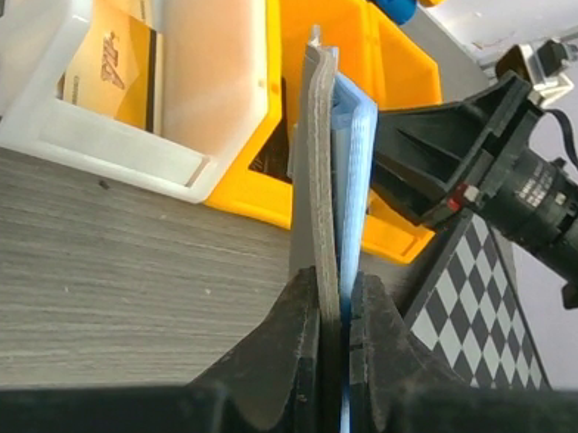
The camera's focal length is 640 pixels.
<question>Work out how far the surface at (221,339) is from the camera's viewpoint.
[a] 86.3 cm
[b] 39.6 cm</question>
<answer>[b] 39.6 cm</answer>
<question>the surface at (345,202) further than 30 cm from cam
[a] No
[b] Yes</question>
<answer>[a] No</answer>
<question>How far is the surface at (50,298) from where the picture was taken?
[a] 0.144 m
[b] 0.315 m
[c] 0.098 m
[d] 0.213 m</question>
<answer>[b] 0.315 m</answer>
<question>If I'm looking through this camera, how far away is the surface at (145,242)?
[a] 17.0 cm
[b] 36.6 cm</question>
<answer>[b] 36.6 cm</answer>
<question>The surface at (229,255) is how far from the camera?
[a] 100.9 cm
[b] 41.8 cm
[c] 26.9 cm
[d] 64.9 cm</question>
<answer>[b] 41.8 cm</answer>
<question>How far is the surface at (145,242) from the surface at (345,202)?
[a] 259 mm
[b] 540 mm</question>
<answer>[a] 259 mm</answer>
